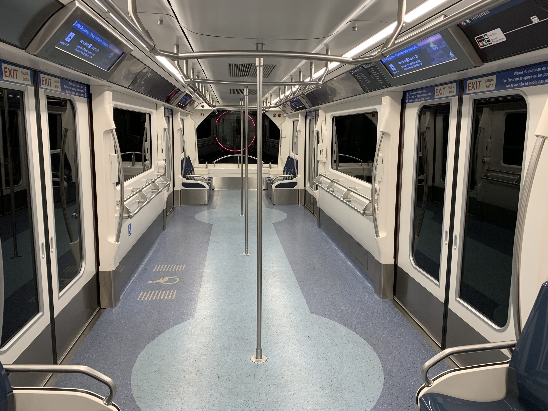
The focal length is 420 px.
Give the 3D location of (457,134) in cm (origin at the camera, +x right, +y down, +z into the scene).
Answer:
(155, -60, 356)

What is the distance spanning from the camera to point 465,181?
3.46 metres

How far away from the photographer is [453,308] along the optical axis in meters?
3.66

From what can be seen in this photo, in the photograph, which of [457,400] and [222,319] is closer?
[457,400]

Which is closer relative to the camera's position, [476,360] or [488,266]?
[476,360]

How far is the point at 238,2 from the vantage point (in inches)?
94.8

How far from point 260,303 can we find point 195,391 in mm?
805

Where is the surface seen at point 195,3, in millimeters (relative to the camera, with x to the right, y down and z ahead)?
(-459, -1183, 2465)

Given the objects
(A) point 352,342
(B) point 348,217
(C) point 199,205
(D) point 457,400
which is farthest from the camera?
(C) point 199,205

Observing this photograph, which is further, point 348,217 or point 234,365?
point 348,217

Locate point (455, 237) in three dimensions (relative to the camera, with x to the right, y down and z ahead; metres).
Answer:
(1.55, 0.27, 3.60)

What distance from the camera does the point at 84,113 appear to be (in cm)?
412

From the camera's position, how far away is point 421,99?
164 inches

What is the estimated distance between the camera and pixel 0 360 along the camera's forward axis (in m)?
2.46

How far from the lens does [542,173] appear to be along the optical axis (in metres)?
2.48

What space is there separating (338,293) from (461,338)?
174 centimetres

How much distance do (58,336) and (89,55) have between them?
231cm

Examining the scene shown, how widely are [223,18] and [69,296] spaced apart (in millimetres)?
2764

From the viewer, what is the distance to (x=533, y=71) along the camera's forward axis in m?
2.63

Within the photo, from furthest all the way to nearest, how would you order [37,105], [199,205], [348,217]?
[199,205] → [348,217] → [37,105]

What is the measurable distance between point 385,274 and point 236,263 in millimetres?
2162

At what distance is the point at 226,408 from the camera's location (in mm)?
2947

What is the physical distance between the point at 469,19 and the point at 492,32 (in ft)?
0.52
